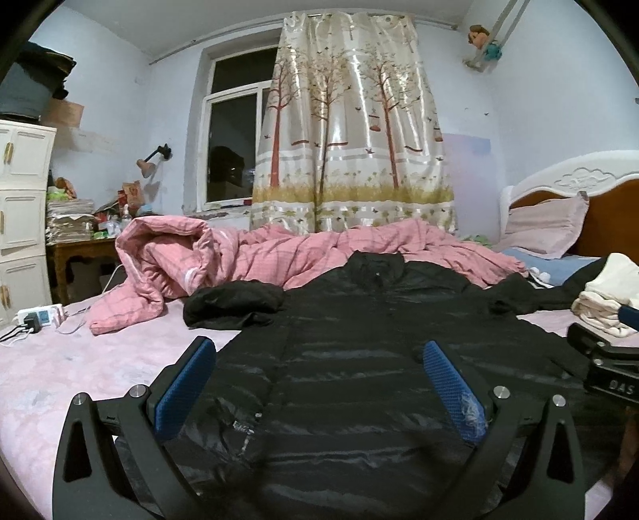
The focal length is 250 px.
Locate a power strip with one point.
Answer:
(40, 314)

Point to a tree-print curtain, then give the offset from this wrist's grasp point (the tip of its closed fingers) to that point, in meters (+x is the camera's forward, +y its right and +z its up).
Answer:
[351, 128], offset (1.098, 0.189, 0.820)

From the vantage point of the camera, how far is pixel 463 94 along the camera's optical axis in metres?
1.208

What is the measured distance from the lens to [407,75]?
47.37 inches

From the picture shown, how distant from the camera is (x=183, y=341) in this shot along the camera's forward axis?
0.385m

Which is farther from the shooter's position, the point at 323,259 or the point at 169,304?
the point at 323,259

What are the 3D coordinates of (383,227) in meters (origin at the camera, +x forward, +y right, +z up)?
(0.924, 0.256, 0.157)

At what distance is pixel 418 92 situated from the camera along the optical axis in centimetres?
120.0

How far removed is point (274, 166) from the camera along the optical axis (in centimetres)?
128.7

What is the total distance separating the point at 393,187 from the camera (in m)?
1.297

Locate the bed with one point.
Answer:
[80, 360]

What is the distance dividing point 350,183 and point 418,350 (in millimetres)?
1133

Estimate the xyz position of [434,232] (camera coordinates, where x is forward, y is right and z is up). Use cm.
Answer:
(93.3, 48.2, 14.4)

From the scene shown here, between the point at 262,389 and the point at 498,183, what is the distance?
70.81 inches

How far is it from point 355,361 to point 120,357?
14.76 inches

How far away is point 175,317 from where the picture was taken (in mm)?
497

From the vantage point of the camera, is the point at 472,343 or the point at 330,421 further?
the point at 472,343

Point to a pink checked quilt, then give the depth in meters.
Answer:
[247,256], 0.730 meters

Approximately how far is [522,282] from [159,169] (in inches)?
86.01

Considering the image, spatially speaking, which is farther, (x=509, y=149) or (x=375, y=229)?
(x=509, y=149)

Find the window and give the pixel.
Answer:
[235,152]

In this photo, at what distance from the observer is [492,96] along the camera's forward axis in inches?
44.68
